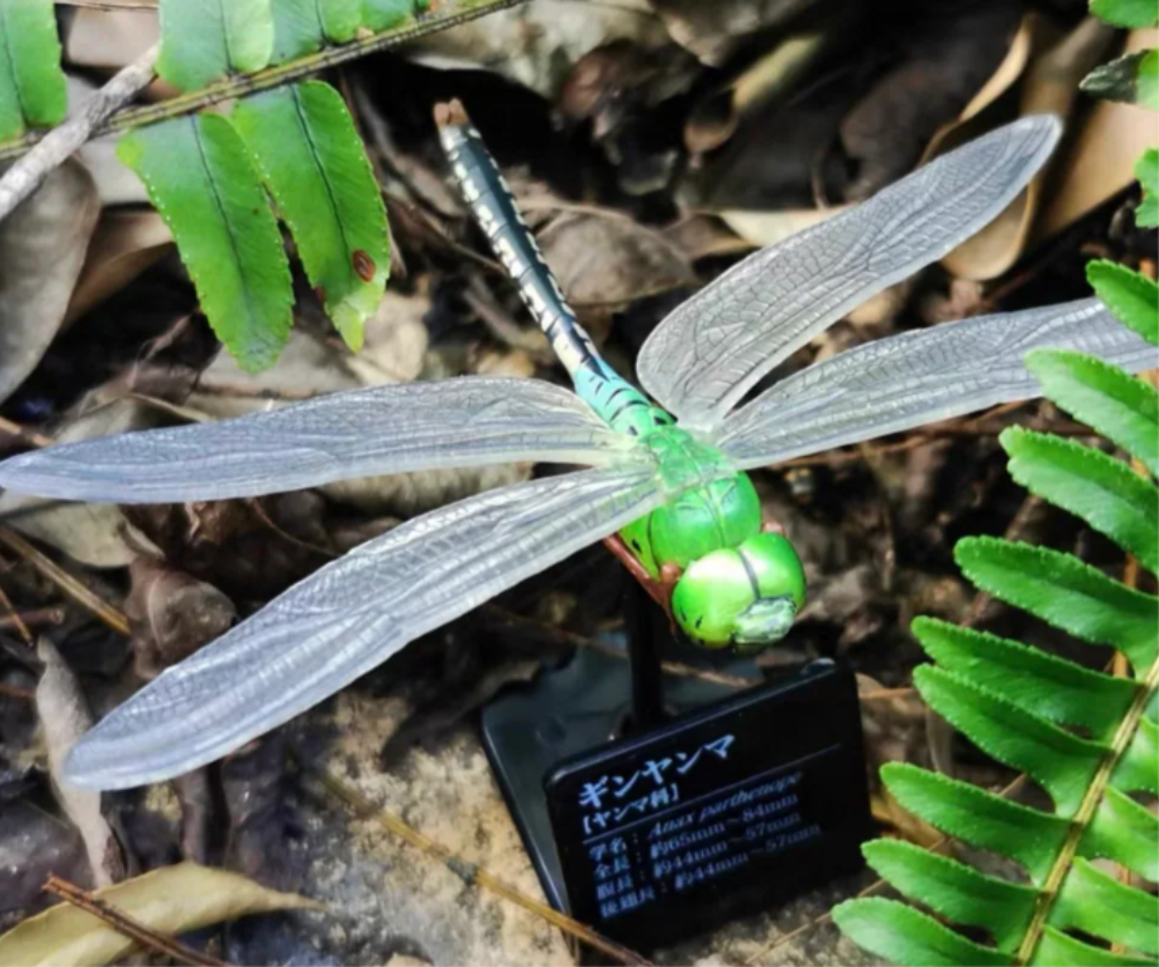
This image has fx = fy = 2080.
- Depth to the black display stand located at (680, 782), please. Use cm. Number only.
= 25.4
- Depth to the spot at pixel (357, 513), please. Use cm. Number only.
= 28.1
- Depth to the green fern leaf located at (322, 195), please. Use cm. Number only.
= 25.6
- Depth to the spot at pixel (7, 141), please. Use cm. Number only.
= 25.6
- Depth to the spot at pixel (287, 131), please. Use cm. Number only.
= 25.5
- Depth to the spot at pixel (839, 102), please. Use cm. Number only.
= 30.7
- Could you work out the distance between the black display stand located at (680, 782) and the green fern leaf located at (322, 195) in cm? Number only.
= 8.4
